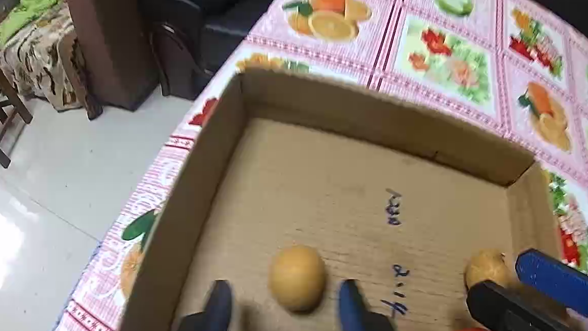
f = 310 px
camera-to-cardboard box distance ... 182 mm.
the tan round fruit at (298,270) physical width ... 24 mm.
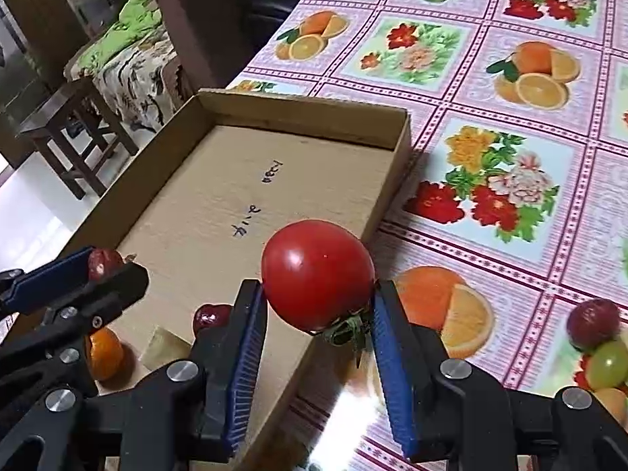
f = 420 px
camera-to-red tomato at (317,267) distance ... 110 mm.
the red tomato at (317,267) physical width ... 31 mm.
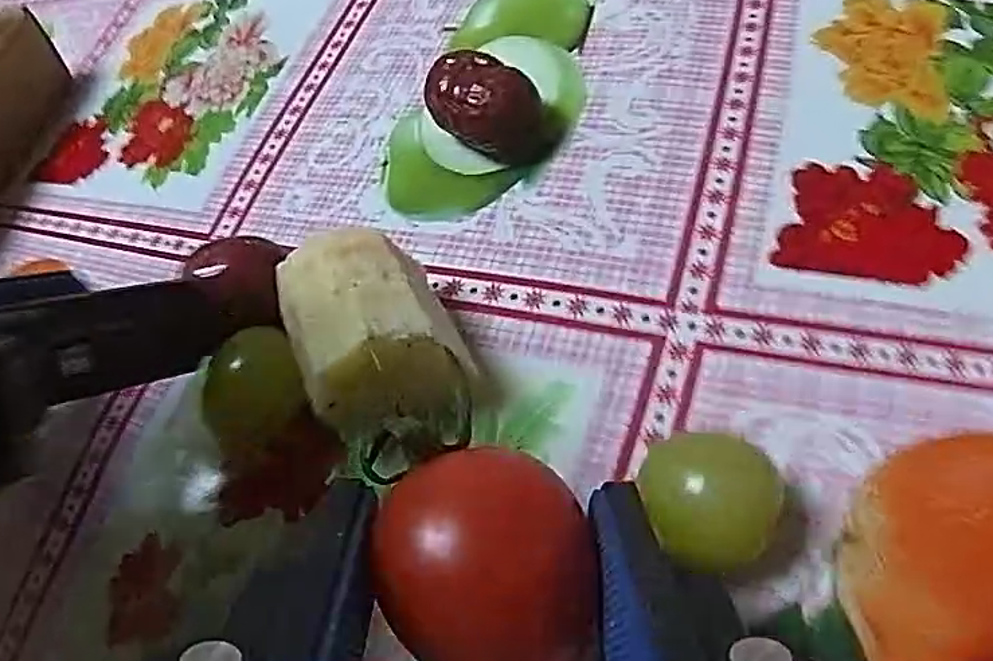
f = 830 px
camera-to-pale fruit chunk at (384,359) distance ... 144 mm.
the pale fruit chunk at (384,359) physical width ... 28 mm.
